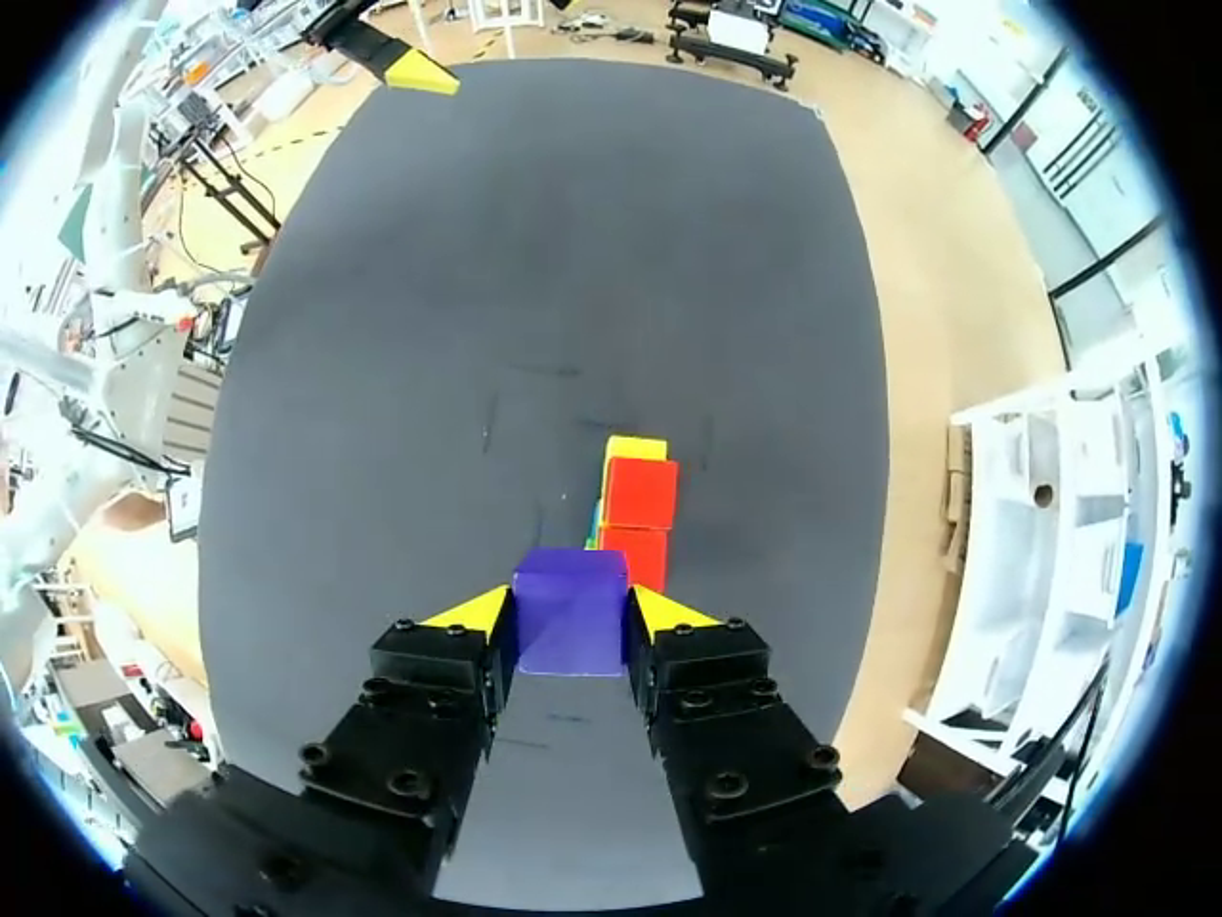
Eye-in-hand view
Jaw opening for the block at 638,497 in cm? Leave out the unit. 3.0
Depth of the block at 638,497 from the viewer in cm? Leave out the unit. 17.3
